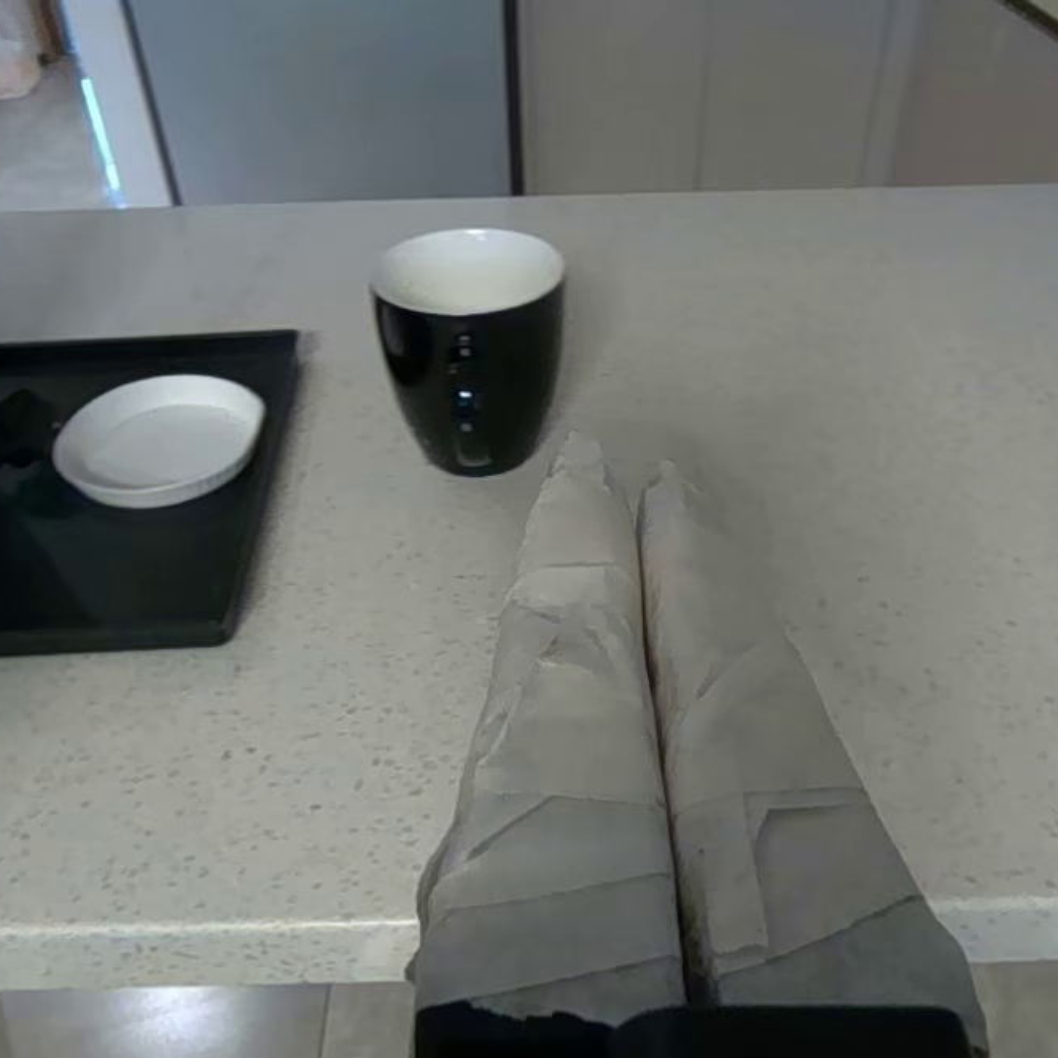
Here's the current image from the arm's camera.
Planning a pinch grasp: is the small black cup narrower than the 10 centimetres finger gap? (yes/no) yes
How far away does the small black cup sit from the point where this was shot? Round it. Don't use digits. fifty centimetres
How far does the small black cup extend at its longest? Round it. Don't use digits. twelve centimetres
